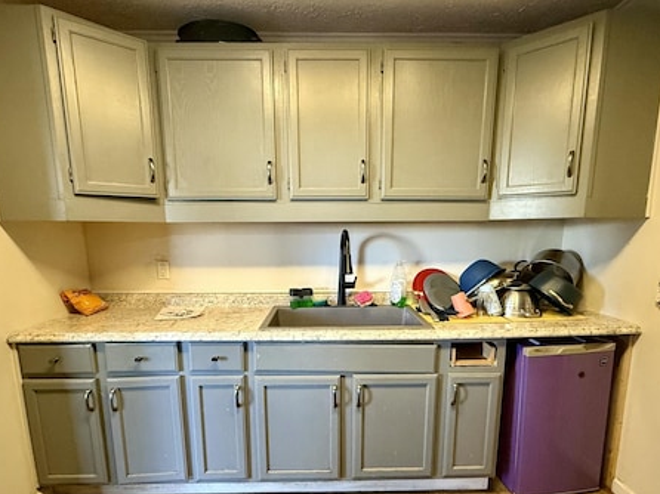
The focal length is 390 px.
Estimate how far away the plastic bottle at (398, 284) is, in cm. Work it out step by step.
Edges: (400, 262), (397, 306)
True size ≈ 26.3 cm
Size in pixels = √((400 - 397)² + (306 - 262)²) = 44 px
Distance = focal length × true size / size in pixels = 390 × 26.3 / 44 = 233.1 cm
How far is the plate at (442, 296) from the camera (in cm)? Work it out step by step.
Edges: (440, 272), (440, 314)
True size ≈ 22.6 cm
Size in pixels = 314 - 272 = 42 px
Distance = focal length × true size / size in pixels = 390 × 22.6 / 42 = 209.9 cm
